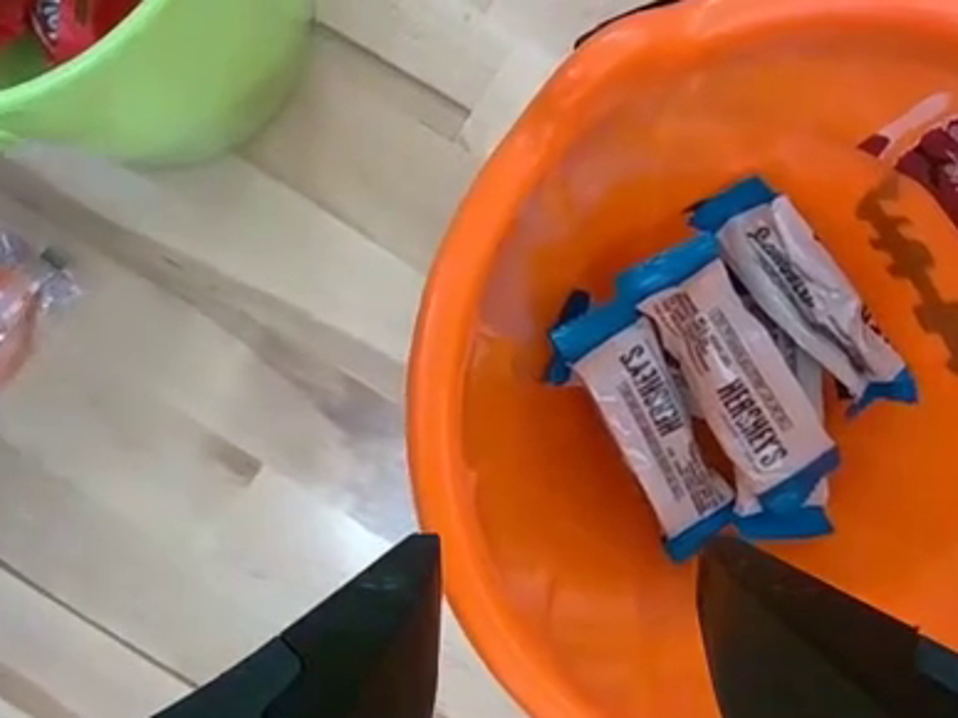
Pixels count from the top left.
**Question:** In this wrist-cam shot, should you move up or down to point straight at the green bucket at (x=167, y=95)?
**Answer:** In image space, the end effector points at the green bucket at (x=167, y=95) after moving up.

**Question:** Is the gripper more to the left than the green bucket at (x=167, y=95) is? Write 1 for yes and 0 for no.
**Answer:** 0

**Question:** How deep is the green bucket at (x=167, y=95) relative to the fingertips, in the gripper's pointing direction?
**Answer:** Along where the gripper points, the separation between its tips and the green bucket at (x=167, y=95) is 12.8 cm.

